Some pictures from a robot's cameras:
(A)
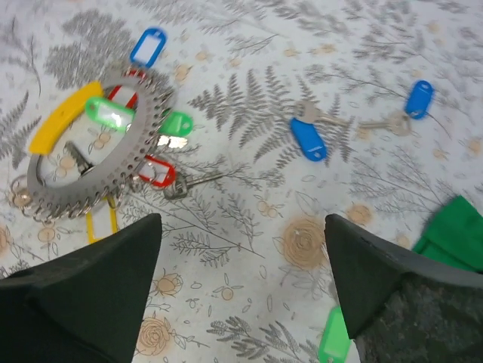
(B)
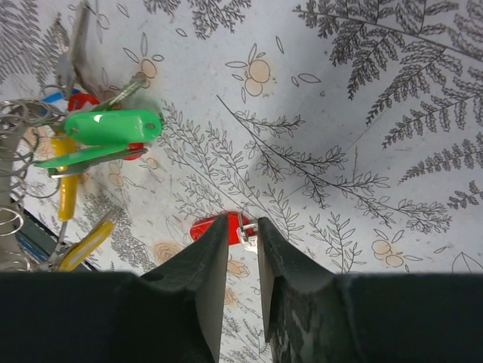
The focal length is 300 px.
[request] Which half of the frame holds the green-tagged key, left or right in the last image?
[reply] Left.
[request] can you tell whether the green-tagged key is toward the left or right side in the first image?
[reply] Right.
